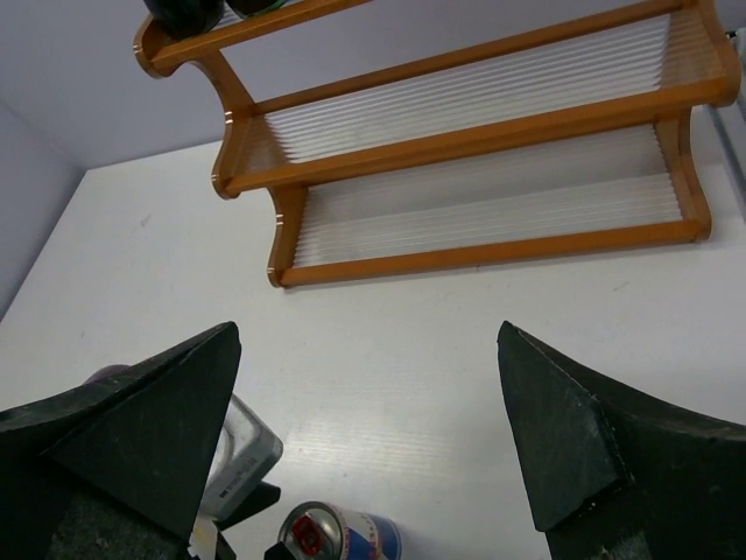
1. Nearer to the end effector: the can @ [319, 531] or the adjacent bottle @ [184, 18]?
can
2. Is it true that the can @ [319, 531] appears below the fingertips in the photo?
yes
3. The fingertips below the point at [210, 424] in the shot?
no
